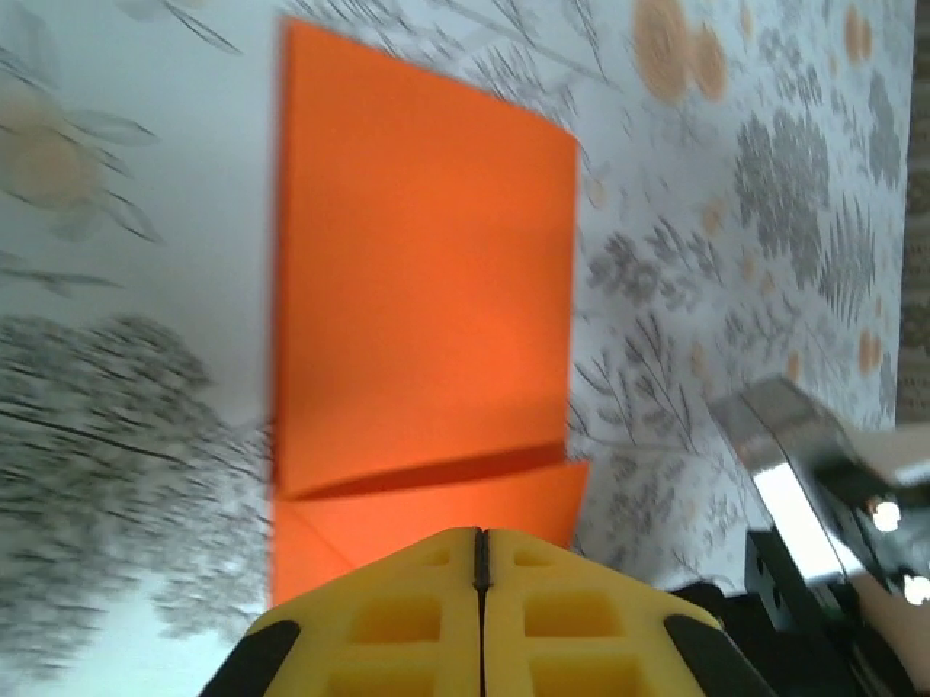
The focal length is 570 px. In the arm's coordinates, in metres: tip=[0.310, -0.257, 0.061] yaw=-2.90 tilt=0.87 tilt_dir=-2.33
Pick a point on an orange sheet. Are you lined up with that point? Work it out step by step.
Orange sheet: pixel (427, 192)
Where the gripper would land if lowered vertically: (334, 500)
Error right in the picture ≈ 0.024 m
Error up in the picture ≈ 0.072 m
Picture right, in the arm's axes = (cos(yaw), sin(yaw)) = (cos(-2.90), sin(-2.90)) = (-0.971, -0.239)
Picture up, in the arm's axes = (-sin(yaw), cos(yaw)) = (0.239, -0.971)
Move = error right · picture right + error up · picture up = 0.024 · (-0.971, -0.239) + 0.072 · (0.239, -0.971) = (-0.006, -0.076) m
Goal = tip + move = (0.310, -0.257) + (-0.006, -0.076) = (0.304, -0.333) m
Distance to move = √((-0.006)² + (-0.076)²) = 0.076 m
Lined up (within 0.02 m)? 0.076 ≥ 0.02, so no
